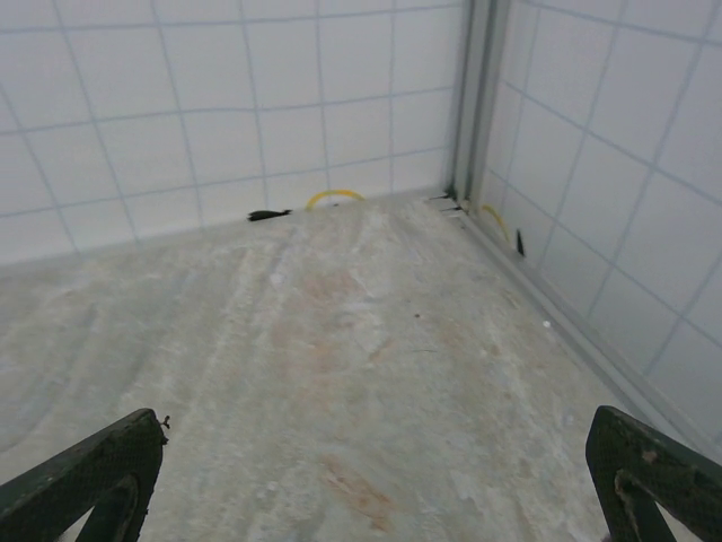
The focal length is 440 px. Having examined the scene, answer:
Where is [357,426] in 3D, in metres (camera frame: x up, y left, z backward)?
(-0.100, 0.005, -0.284)

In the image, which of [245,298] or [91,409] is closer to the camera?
[91,409]

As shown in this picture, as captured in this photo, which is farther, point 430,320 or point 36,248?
point 36,248

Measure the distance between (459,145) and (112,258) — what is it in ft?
1.299

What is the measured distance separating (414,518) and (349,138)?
383mm

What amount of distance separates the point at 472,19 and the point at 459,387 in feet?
1.196

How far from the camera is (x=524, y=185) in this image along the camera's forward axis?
0.475m

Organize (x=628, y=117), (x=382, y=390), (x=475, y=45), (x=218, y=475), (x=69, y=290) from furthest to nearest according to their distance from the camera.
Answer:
(x=475, y=45) → (x=69, y=290) → (x=628, y=117) → (x=382, y=390) → (x=218, y=475)

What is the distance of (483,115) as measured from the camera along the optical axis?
496 mm

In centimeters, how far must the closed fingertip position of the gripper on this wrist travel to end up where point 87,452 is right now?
5.3

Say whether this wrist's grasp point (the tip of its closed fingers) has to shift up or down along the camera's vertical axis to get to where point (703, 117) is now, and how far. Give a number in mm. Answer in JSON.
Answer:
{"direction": "up", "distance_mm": 134}

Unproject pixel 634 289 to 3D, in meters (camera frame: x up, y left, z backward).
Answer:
(-0.015, -0.223, -0.363)

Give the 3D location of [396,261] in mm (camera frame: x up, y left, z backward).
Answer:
(10, -30, -421)

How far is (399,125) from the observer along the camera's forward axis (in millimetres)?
504

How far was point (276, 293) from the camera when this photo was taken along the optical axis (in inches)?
15.22

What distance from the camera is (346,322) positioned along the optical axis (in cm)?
35.8

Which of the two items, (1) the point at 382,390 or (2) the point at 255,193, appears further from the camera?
(2) the point at 255,193

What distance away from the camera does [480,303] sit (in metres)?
0.375

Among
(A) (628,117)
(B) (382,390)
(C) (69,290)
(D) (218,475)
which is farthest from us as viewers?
(C) (69,290)

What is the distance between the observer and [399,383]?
31.1 centimetres

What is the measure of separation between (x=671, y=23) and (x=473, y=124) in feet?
0.756

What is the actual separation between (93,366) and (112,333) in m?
0.033

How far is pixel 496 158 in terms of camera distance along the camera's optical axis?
0.510m

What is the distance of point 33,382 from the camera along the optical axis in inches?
12.38

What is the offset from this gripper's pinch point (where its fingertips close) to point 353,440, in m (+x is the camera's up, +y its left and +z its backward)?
(-0.071, 0.009, -0.182)

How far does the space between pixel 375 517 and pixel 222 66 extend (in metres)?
0.393

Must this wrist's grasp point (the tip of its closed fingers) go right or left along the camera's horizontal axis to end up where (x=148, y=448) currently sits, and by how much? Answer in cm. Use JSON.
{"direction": "left", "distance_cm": 4.7}
